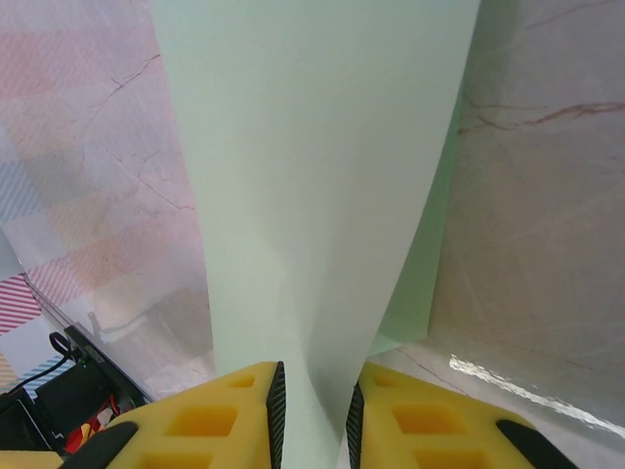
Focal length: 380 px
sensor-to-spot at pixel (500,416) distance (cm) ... 6
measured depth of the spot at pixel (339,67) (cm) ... 8
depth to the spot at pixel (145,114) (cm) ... 14
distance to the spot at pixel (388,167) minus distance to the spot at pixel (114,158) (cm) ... -10
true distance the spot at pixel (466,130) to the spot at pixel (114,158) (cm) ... 16
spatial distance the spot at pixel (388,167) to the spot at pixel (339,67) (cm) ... 2
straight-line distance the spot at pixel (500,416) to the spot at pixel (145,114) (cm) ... 14
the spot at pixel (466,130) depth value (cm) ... 7
